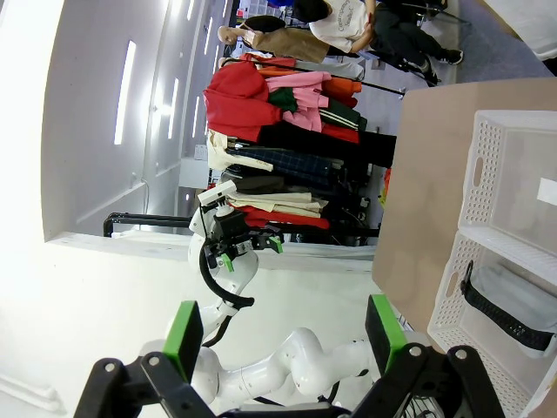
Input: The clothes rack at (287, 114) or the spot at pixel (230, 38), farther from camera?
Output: spot at pixel (230, 38)
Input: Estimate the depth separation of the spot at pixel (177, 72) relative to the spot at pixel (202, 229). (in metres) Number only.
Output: 3.38
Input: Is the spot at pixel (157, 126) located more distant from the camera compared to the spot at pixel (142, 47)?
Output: yes
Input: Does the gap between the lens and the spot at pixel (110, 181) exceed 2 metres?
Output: yes
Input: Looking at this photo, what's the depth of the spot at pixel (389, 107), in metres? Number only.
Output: 2.41
